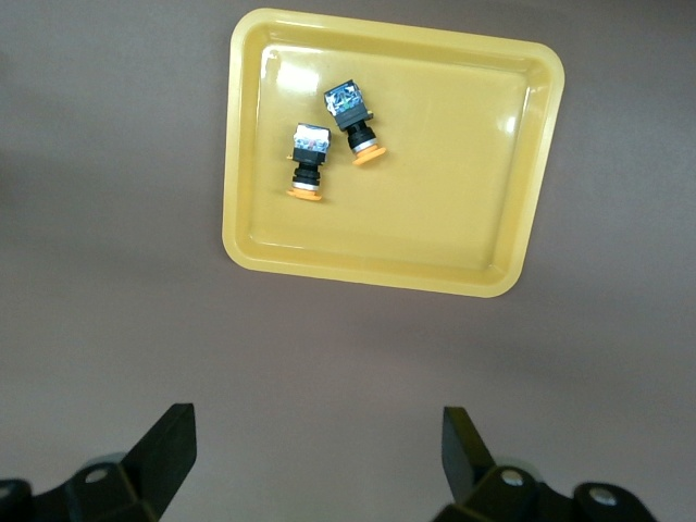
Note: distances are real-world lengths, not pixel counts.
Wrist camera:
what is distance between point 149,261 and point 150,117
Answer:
16.5 centimetres
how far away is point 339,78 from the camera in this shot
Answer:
44.6 centimetres
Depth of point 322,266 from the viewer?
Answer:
47.6 centimetres
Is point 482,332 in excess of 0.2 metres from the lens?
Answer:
Yep
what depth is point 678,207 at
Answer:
47.2 centimetres
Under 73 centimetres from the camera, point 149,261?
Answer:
Yep
